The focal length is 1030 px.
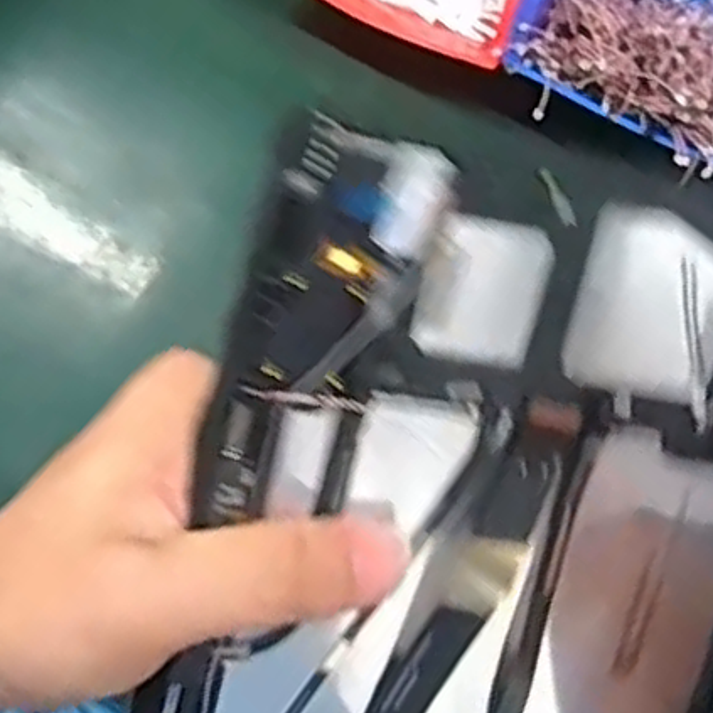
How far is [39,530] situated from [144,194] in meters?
0.203

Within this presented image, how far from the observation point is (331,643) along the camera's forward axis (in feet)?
0.872

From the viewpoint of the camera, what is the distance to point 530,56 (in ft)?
1.265

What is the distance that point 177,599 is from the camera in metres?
0.234

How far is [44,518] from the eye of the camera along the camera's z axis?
10.14 inches

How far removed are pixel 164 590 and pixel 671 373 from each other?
13.0 cm

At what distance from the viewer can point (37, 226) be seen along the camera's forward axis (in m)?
0.427

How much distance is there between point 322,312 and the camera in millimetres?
234

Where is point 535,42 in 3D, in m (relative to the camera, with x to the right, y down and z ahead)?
(0.070, -0.122, 0.387)

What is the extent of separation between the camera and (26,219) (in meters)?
0.428

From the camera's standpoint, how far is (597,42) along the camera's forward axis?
1.240 ft

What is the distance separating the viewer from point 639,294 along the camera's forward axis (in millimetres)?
250

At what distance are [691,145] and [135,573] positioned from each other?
247mm

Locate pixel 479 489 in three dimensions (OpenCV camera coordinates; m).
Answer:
(0.030, 0.031, 0.258)

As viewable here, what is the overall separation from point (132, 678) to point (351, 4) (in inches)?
11.60

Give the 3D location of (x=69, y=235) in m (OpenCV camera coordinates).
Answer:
(-0.117, -0.051, 0.426)
